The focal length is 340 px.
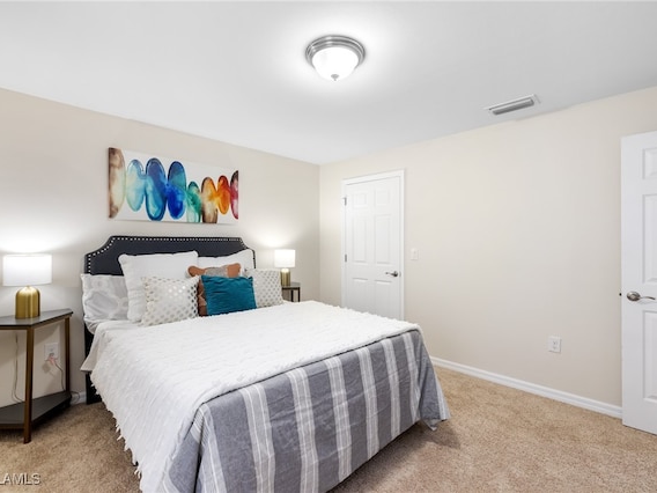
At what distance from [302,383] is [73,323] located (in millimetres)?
2170

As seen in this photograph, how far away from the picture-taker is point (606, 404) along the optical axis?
2478 millimetres

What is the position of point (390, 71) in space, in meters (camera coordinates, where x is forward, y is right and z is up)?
(2.10, 0.39, 1.10)

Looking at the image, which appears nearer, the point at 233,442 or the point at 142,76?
the point at 233,442

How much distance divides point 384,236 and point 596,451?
8.23 feet

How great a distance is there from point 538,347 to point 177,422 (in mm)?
2814

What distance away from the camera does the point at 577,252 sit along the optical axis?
8.58ft

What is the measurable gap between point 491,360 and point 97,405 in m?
3.33

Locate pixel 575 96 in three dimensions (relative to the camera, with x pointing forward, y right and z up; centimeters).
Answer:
(244, 181, 110)

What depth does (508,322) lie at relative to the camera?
2989 millimetres

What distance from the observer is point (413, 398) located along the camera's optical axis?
83.8 inches

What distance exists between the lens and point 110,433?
2225 mm

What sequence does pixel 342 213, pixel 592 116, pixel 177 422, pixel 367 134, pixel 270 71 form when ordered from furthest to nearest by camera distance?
pixel 342 213 > pixel 367 134 > pixel 592 116 > pixel 270 71 > pixel 177 422

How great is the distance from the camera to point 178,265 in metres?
2.93

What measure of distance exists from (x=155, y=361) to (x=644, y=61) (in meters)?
3.24

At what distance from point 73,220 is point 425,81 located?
112 inches

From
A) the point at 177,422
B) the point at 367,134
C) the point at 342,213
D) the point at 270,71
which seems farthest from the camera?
the point at 342,213

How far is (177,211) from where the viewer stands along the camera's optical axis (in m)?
3.22

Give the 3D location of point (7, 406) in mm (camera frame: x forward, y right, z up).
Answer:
(2340, -2227, -1111)

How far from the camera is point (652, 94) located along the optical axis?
230cm

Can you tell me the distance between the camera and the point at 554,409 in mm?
2553

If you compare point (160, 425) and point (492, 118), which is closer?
point (160, 425)
